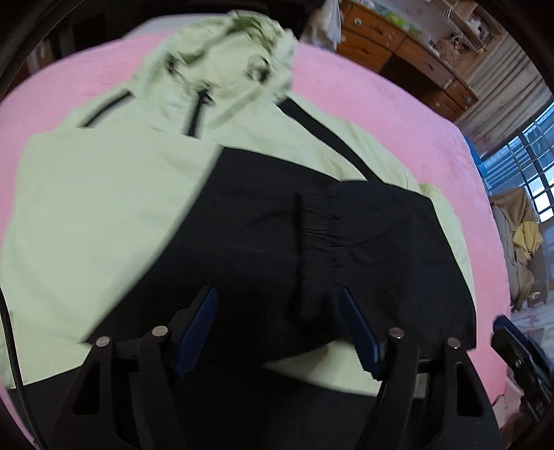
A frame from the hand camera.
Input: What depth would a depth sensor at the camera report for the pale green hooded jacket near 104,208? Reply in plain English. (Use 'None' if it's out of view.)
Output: 12.2 cm.
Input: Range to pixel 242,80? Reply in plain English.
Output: Pixel 242,80 sits about 18.3 cm away.
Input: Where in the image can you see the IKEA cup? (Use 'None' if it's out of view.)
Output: None
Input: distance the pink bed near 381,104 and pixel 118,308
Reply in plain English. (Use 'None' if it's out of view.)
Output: Looks like 42.3 cm.
